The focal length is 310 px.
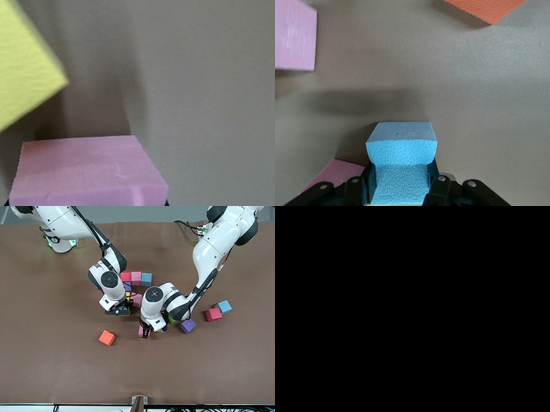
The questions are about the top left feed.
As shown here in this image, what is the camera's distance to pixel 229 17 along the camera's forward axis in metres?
0.184

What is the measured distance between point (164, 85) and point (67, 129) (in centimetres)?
6.1

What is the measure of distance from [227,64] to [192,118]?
0.039m

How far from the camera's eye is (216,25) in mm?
183

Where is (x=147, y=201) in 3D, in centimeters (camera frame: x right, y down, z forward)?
(0.4, 3.9, 12.3)

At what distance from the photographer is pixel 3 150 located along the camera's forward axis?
16.6 cm

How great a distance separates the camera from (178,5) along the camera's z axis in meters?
0.175

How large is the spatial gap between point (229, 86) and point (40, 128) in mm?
115

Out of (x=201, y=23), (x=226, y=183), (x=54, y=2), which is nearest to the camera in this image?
(x=54, y=2)

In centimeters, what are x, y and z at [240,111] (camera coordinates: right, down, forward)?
(6.3, 0.5, 19.9)

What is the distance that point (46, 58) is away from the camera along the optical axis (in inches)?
4.07

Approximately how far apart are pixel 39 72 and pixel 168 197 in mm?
129

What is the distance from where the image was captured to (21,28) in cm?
10.0

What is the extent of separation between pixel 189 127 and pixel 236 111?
0.032 meters

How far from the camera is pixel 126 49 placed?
6.80 inches

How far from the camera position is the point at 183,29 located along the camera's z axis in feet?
0.586

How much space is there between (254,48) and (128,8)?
3.19 inches

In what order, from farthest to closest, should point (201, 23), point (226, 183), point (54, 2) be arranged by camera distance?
1. point (226, 183)
2. point (201, 23)
3. point (54, 2)

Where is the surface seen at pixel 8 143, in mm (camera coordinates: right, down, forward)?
(-71, 22, 166)

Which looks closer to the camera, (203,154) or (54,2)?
(54,2)

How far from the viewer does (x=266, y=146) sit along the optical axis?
0.209 meters

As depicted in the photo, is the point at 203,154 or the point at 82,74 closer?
the point at 82,74
